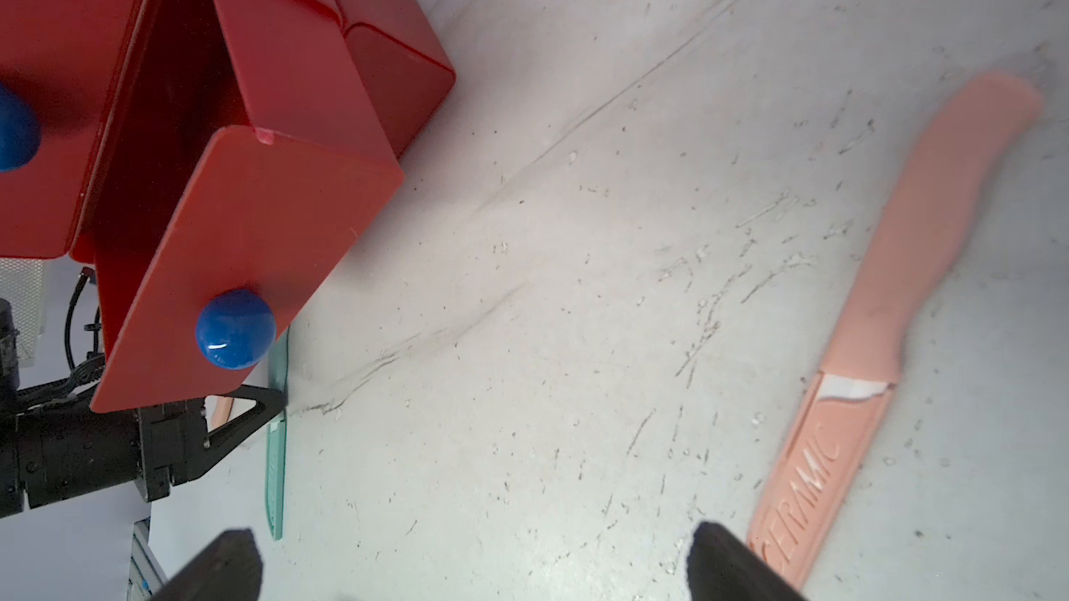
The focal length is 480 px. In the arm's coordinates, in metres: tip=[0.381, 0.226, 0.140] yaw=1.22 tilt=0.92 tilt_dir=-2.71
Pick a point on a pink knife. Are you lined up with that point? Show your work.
Pink knife: at (992, 110)
Spot straight below the gripper: (687, 456)
Error right in the picture ≈ 0.089 m
Error up in the picture ≈ 0.097 m
Picture right, in the arm's axes = (cos(yaw), sin(yaw)) = (cos(1.22), sin(1.22)) = (0.344, 0.939)
Picture up, in the arm's axes = (-sin(yaw), cos(yaw)) = (-0.939, 0.344)
Move = error right × picture right + error up × picture up = 0.089 × (0.344, 0.939) + 0.097 × (-0.939, 0.344) = (-0.060, 0.117) m
Goal = tip + move = (0.381, 0.226) + (-0.060, 0.117) = (0.321, 0.343) m
Length of the move = √((-0.060)² + 0.117²) = 0.131 m
Lined up (within 0.02 m)? 0.131 ≥ 0.02, so no
